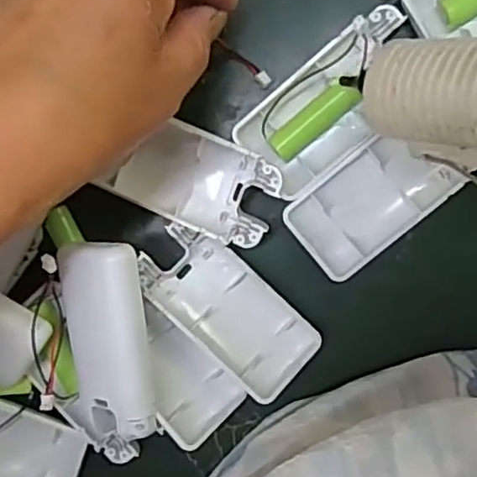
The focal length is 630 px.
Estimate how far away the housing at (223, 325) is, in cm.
31.4
